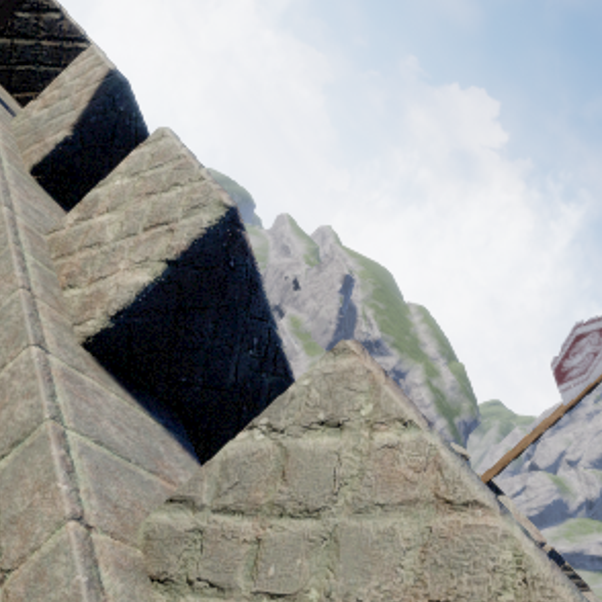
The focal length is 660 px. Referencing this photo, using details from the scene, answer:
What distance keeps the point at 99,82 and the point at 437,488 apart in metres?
4.77

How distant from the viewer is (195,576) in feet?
6.33

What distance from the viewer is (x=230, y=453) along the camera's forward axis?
2.17 m

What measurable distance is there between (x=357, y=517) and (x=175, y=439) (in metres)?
1.70

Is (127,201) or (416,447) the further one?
(127,201)

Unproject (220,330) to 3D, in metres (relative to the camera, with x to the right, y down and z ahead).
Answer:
(-0.39, 0.18, 3.47)

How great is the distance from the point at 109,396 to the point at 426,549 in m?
1.89

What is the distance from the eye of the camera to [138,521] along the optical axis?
229 cm

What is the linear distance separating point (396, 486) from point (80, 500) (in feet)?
3.44

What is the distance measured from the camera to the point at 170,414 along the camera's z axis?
347 centimetres

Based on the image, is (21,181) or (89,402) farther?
(21,181)

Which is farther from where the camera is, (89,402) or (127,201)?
(127,201)

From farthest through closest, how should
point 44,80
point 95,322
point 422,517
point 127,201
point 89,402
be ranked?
point 44,80, point 127,201, point 95,322, point 89,402, point 422,517

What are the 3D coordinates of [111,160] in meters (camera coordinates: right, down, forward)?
(-1.38, -1.00, 5.45)

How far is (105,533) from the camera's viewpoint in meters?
2.08

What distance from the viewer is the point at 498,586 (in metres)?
1.37

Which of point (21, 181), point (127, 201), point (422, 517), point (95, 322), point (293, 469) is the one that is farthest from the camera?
point (21, 181)

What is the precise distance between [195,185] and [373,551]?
235 centimetres

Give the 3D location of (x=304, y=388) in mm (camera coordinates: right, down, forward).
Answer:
(20, 297, 2152)

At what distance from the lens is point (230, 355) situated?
356 cm

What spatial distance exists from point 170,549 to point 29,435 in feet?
2.34

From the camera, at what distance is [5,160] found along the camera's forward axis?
504 centimetres

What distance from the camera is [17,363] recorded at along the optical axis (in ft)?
9.21
